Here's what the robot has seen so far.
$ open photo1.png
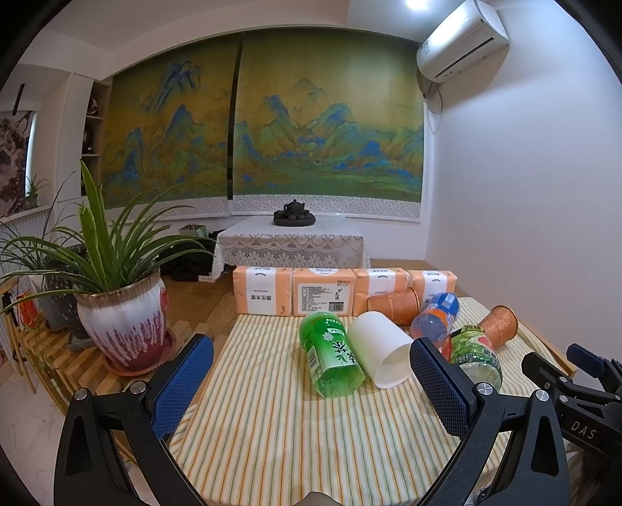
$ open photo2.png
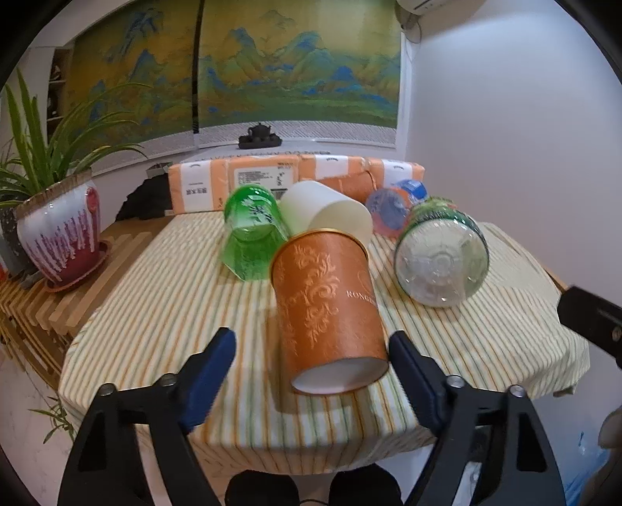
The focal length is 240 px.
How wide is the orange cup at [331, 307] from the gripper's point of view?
About 5.3 cm.

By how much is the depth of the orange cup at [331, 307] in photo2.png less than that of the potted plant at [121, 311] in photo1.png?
11.3 cm.

